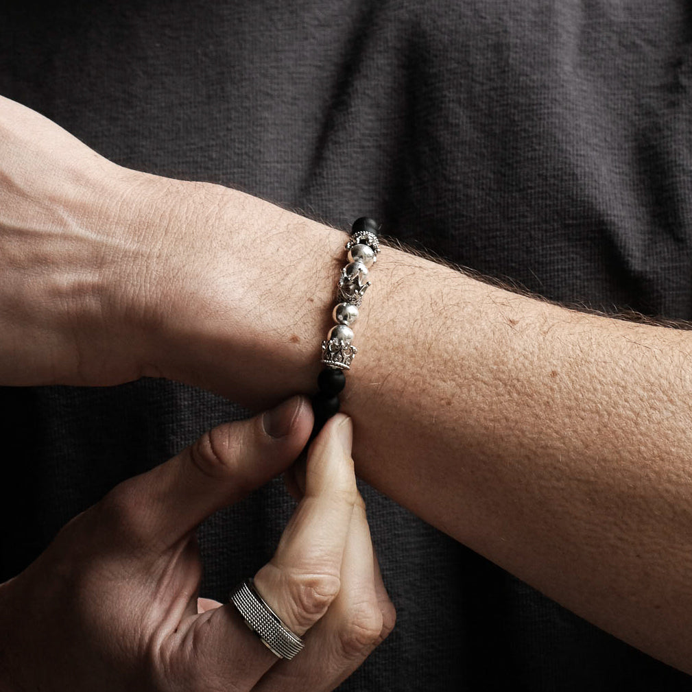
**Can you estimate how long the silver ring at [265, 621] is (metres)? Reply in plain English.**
That's around 0.023m.

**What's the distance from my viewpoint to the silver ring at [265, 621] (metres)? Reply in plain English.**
0.277m or so.

